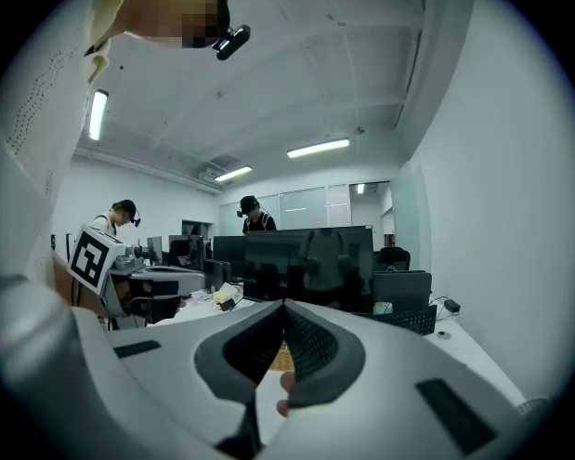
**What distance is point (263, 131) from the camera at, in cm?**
Somewhere near 247.3 cm.

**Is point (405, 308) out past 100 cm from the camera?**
no

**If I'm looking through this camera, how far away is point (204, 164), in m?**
Roughly 3.462 m from the viewpoint.

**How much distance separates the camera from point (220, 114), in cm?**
208.3 cm.

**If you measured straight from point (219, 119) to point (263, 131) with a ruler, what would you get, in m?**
About 0.916 m, straight-line.

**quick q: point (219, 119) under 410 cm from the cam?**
yes

